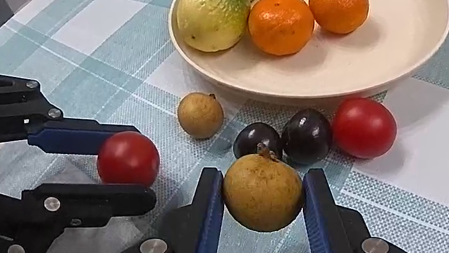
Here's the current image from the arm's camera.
distance from the brown round fruit at (x=262, y=196) to the small brown fruit at (x=199, y=114) (m) = 0.088
the small brown fruit at (x=199, y=114) breadth (m) = 0.026
camera depth of the brown round fruit at (x=262, y=196) (m) = 0.113
